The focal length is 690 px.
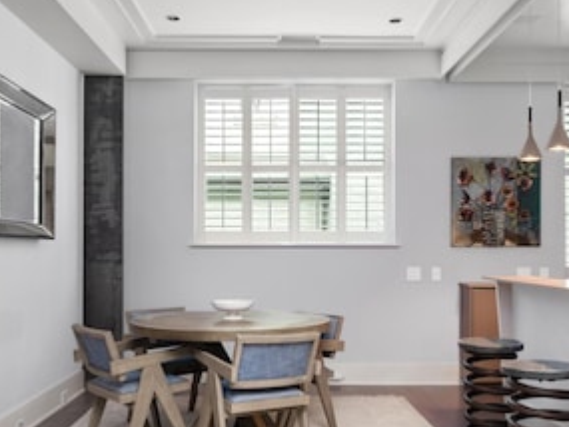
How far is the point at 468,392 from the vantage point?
4.32 meters

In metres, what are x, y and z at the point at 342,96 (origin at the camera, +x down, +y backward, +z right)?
(-1.07, -6.44, 0.53)

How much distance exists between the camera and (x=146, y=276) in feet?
20.3

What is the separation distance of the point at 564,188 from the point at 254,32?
3092 mm

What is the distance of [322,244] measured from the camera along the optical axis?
623cm

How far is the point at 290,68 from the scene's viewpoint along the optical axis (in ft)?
20.3

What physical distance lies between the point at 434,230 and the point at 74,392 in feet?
11.1

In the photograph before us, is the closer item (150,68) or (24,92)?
(24,92)

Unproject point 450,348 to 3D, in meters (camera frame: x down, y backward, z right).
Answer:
(1.21, -6.11, 1.48)

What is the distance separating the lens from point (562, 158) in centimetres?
628

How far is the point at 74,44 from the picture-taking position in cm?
509

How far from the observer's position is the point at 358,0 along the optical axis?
500cm

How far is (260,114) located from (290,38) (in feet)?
2.75

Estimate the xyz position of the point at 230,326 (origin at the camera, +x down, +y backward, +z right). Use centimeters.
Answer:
(65, -391, -31)

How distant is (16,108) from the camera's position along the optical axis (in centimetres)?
432

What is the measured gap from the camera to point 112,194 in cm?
593

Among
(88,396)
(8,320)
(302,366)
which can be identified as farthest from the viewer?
(88,396)

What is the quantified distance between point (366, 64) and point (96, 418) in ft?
12.6

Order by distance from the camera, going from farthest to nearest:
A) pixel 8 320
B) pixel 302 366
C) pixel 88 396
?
pixel 88 396, pixel 8 320, pixel 302 366

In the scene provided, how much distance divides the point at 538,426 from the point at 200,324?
7.00 ft

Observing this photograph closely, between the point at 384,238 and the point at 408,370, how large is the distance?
1211 millimetres

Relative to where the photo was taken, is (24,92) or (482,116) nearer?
(24,92)

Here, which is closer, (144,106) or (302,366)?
(302,366)
